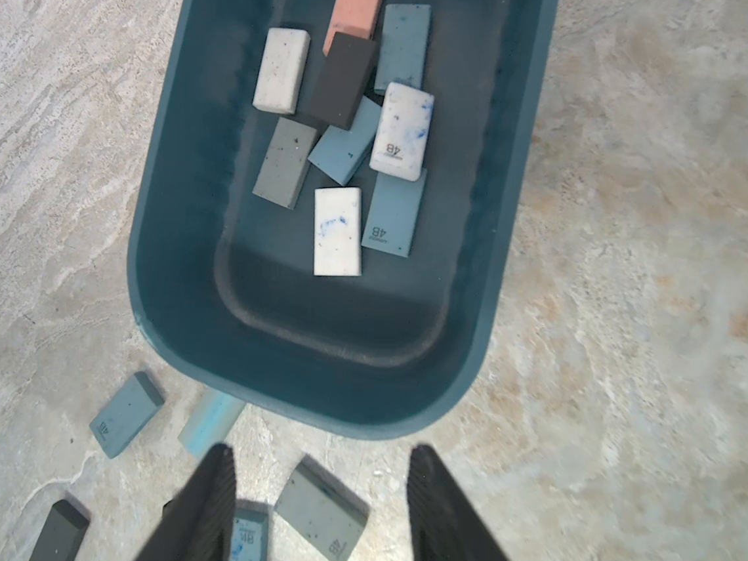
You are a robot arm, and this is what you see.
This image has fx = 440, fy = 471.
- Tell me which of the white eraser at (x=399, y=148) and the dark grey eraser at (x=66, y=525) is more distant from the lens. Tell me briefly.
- the dark grey eraser
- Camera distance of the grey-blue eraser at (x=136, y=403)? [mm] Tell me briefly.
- Looks like 263 mm.
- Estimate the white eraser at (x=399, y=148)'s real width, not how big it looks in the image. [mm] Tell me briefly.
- 25 mm, roughly.
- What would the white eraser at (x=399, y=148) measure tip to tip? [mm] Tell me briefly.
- Around 46 mm, longest side.
